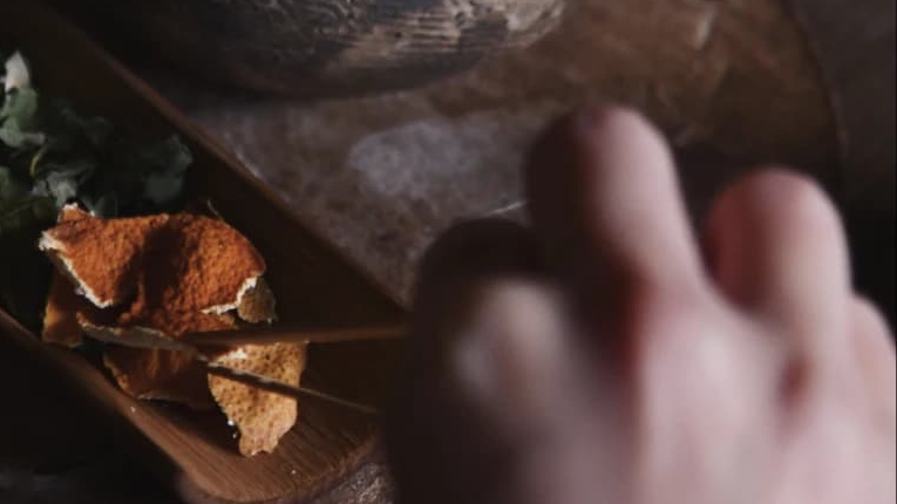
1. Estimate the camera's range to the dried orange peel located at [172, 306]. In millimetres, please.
Close to 527 millimetres.
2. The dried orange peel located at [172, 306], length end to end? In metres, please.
0.053 metres, roughly.
